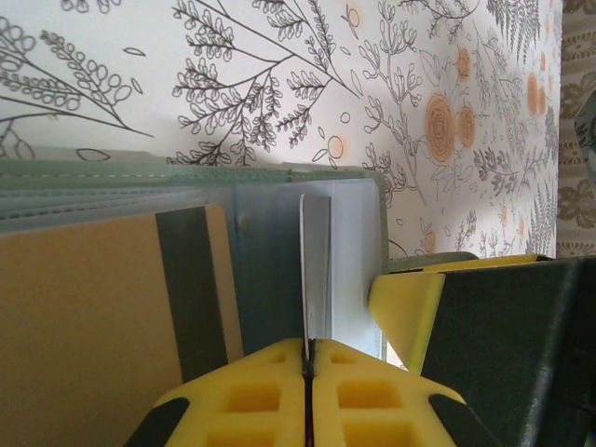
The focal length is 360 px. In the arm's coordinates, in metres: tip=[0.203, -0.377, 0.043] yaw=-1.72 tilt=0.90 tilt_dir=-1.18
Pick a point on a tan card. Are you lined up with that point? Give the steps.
Tan card: at (83, 326)
Spot straight below the gripper: (252, 337)
Offset right in the picture ≈ -0.047 m
Offset up in the picture ≈ 0.017 m
Picture right, in the arm's axes = (cos(yaw), sin(yaw)) = (cos(-1.72), sin(-1.72)) = (-0.149, -0.989)
Picture up, in the arm's axes = (-sin(yaw), cos(yaw)) = (0.989, -0.149)
Move = offset right * picture right + offset up * picture up = -0.047 * (-0.149, -0.989) + 0.017 * (0.989, -0.149) = (0.024, 0.044) m
New position = tip + move = (0.203, -0.377) + (0.024, 0.044) = (0.227, -0.333) m
Length of the move = sqrt(0.024^2 + 0.044^2) = 0.050 m
Lined up (within 0.02 m)? 0.050 >= 0.02, so no
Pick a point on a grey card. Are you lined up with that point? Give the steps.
Grey card: at (315, 270)
Spot straight below the gripper: (252, 337)
Offset right in the picture ≈ 0.025 m
Offset up in the picture ≈ 0.018 m
Picture right, in the arm's axes = (cos(yaw), sin(yaw)) = (cos(-1.72), sin(-1.72)) = (-0.149, -0.989)
Picture up, in the arm's axes = (-sin(yaw), cos(yaw)) = (0.989, -0.149)
Move = offset right * picture right + offset up * picture up = 0.025 * (-0.149, -0.989) + 0.018 * (0.989, -0.149) = (0.014, -0.027) m
New position = tip + move = (0.203, -0.377) + (0.014, -0.027) = (0.217, -0.404) m
Length of the move = sqrt(0.014^2 + (-0.027)^2) = 0.030 m
Lined up (within 0.02 m)? 0.030 >= 0.02, so no
